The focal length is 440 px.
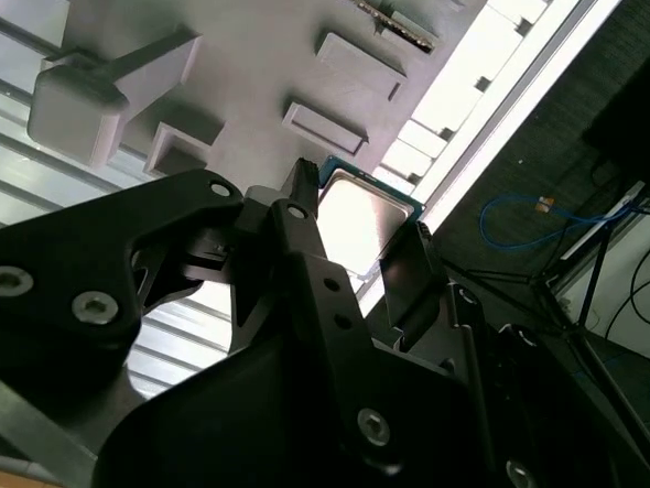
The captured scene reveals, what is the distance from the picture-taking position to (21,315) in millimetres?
59

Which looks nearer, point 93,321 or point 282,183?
point 93,321

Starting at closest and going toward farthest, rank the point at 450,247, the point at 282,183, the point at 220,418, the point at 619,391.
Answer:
the point at 220,418 → the point at 282,183 → the point at 619,391 → the point at 450,247

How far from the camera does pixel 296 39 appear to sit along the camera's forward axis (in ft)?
0.877

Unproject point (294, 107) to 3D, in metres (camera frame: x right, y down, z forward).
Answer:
(-0.019, -0.088, 0.281)

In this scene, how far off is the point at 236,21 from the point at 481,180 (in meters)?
1.105

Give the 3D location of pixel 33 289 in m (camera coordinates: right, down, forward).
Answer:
(-0.042, 0.007, 0.063)

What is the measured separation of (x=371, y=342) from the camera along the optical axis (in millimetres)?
79

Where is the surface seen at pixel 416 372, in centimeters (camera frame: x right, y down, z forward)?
(1.8, 2.5, 8.5)

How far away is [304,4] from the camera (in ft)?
0.843

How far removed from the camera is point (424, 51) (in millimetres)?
253

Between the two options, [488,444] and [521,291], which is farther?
[521,291]

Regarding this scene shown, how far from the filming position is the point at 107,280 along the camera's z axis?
2.77 inches

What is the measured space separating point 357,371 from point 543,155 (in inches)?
51.36

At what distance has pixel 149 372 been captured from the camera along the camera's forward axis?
446mm

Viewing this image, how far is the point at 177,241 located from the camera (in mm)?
100

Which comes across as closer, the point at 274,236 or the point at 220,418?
the point at 220,418

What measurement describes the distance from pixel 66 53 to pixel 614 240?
1328 millimetres

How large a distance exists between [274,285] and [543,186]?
1334 millimetres

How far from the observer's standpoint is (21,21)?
10.66 inches

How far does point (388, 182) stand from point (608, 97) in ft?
3.561

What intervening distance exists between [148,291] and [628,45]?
1.312m

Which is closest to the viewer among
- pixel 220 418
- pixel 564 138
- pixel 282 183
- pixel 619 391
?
pixel 220 418
